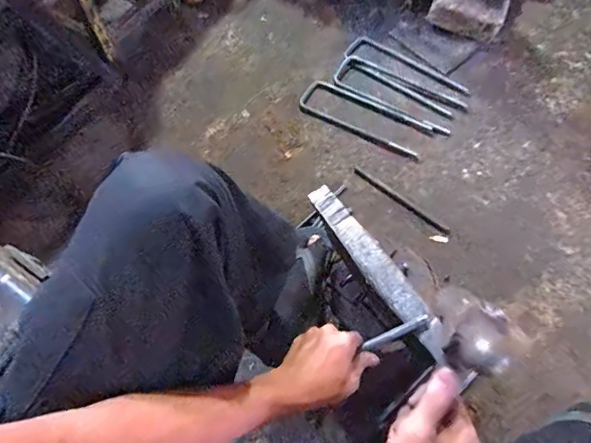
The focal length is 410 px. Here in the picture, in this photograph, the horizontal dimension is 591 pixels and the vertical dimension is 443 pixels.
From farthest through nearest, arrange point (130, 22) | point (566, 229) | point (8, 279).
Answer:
point (130, 22) > point (566, 229) > point (8, 279)

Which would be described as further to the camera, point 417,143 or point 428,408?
point 417,143

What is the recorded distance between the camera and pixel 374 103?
113.2 centimetres

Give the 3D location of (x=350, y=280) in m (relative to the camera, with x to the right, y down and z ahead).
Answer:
(0.099, 0.108, 0.738)

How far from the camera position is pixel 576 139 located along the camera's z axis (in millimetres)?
1062

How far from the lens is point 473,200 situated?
39.55 inches

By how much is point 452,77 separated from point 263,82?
0.543 metres

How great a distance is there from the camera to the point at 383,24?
47.91 inches

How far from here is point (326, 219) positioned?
617mm

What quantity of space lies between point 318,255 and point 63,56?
967 mm

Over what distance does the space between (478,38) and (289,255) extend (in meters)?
0.890

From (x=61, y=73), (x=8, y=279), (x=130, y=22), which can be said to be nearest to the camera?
(x=8, y=279)

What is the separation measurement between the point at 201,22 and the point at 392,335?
1.182 meters

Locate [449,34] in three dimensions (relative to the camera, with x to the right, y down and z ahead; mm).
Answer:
(449, -543, 1177)

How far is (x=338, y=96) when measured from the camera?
114.7 centimetres

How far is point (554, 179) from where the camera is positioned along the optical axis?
1.014m

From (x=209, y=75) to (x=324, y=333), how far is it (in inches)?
38.68

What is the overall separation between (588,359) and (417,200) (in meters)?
0.493

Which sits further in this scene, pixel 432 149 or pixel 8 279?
pixel 432 149

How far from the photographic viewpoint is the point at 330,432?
0.831 metres

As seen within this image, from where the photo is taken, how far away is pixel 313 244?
0.744 meters

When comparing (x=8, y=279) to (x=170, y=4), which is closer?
(x=8, y=279)

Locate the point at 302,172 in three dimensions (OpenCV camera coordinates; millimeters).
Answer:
(18, -127, 1057)
